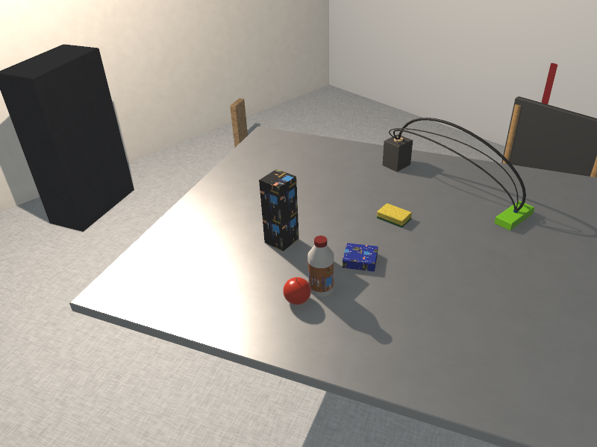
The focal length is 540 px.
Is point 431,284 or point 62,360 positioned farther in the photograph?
point 62,360

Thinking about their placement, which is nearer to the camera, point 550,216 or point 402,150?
point 550,216

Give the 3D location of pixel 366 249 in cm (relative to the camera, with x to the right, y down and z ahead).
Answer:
(17.8, 6.8, 141.9)

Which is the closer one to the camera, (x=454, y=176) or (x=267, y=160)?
(x=454, y=176)

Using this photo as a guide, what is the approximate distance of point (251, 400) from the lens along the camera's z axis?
210.8 centimetres

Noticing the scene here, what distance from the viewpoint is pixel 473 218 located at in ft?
5.119

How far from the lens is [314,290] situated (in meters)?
1.309

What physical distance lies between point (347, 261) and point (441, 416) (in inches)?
18.49

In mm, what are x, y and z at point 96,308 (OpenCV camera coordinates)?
(-492, 206, 1310)

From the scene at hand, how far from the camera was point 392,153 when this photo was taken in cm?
177.0

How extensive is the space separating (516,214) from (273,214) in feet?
2.282

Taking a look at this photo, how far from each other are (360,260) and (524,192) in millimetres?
513

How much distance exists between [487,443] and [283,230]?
1164 millimetres

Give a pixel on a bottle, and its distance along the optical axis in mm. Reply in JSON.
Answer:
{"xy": [321, 267], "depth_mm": 1261}

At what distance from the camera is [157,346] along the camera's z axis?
2.354 metres

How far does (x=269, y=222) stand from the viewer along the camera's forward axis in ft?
4.723

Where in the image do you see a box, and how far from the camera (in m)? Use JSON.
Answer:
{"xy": [279, 208], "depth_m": 1.386}

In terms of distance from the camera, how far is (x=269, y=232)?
146.2 centimetres

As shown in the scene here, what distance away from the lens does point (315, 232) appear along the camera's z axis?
1.531 metres

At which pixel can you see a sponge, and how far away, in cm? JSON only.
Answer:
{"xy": [394, 215], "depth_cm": 154.3}
